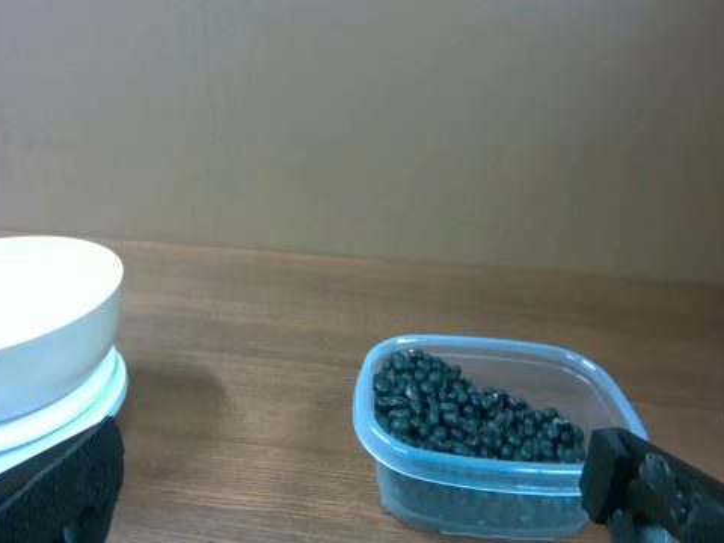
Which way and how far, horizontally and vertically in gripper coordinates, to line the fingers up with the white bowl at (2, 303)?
left by 27.7 centimeters, then down by 10.6 centimeters
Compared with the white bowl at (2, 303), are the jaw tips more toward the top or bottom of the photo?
bottom
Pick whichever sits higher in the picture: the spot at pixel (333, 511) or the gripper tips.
the gripper tips
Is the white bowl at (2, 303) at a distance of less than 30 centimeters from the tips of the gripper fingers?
no
